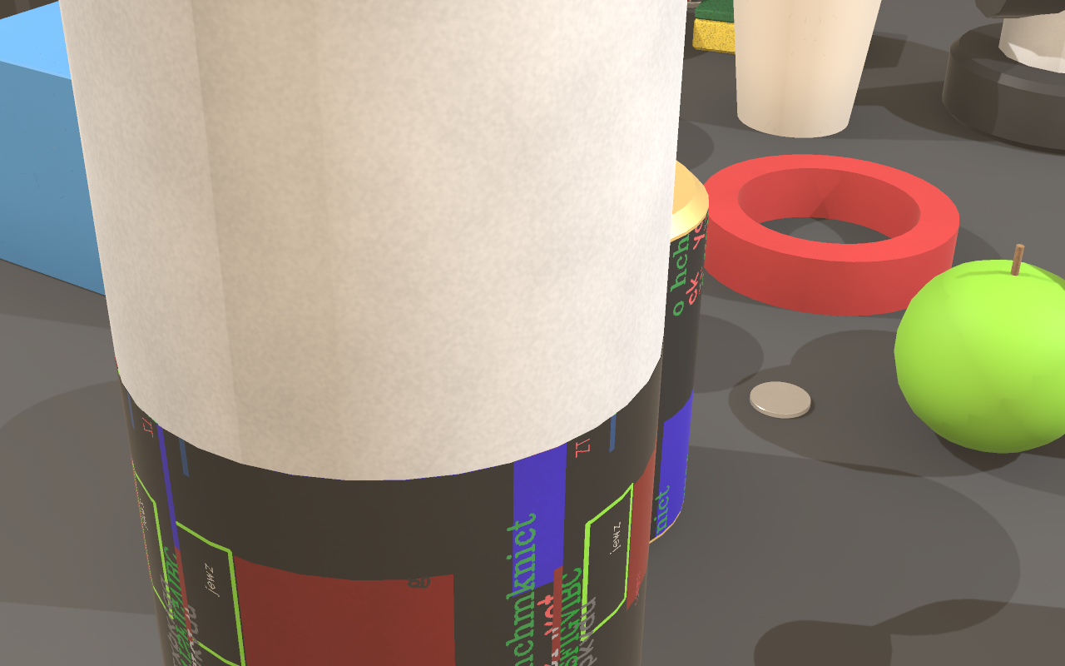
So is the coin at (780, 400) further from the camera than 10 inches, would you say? Yep.
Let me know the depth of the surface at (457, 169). The camera sees the surface at (457, 169) at a depth of 7 inches.
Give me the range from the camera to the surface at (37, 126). In this image, the depth of the surface at (37, 126) is roughly 21 inches.
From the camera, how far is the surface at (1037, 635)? Looking through the camera, the surface at (1037, 635) is about 15 inches away.
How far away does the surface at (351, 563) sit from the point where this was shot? The picture puts the surface at (351, 563) at a depth of 8 inches.
